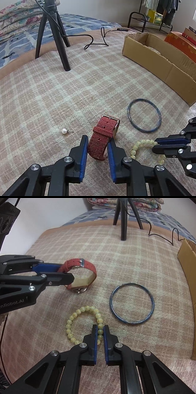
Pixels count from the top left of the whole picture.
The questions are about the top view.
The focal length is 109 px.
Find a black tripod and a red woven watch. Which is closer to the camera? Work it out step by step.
Black tripod: at (54, 32), depth ≈ 18.8 cm
Red woven watch: at (102, 134), depth ≈ 10.8 cm
Depths: 10.8 < 18.8
Closer to the camera: red woven watch
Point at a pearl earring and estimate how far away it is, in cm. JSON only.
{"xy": [64, 131], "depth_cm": 15.9}
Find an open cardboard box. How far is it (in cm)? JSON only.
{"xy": [163, 58], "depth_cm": 19.4}
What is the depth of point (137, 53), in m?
0.246
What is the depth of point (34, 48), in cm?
30.8
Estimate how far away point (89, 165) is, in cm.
13.9
